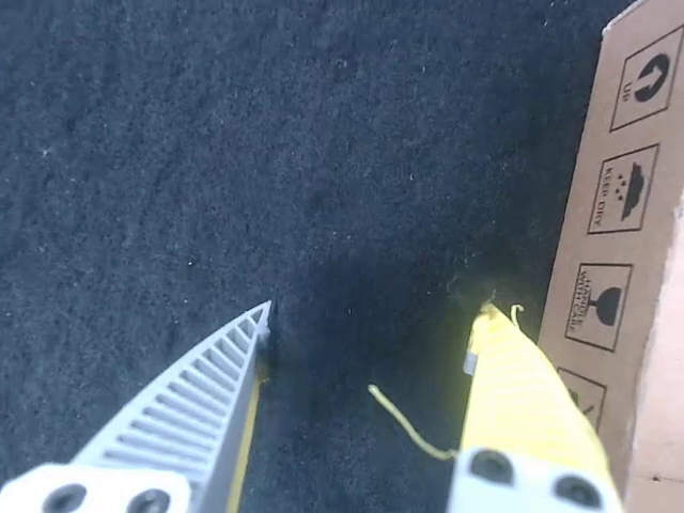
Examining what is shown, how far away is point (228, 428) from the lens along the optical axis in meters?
0.090

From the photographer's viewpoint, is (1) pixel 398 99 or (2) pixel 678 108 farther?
(1) pixel 398 99

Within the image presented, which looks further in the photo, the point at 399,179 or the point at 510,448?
the point at 399,179

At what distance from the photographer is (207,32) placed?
0.154m

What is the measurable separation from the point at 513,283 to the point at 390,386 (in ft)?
0.171

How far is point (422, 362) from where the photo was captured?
0.516ft

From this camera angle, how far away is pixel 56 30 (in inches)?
5.95

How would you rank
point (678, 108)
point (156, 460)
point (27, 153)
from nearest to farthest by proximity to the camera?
point (156, 460) < point (678, 108) < point (27, 153)

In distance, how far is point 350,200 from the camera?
156mm

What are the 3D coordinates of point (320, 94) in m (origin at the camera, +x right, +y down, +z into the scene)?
(-0.003, -0.050, 0.156)

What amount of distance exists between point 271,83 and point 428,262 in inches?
2.99

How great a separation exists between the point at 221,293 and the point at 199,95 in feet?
0.206

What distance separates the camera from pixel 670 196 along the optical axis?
11.0cm

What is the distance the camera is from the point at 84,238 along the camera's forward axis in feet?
0.495

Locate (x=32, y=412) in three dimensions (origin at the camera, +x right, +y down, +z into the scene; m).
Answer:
(-0.091, 0.050, 0.149)

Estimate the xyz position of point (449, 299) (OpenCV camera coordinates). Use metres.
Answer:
(0.039, 0.016, 0.158)

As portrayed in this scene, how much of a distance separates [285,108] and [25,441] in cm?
13.1

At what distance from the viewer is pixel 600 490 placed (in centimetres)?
7.4

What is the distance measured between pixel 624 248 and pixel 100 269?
14.8cm

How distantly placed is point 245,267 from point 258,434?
0.173 ft

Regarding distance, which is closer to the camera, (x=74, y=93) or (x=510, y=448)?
(x=510, y=448)

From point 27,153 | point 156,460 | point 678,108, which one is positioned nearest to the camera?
point 156,460

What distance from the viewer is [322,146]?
156 millimetres
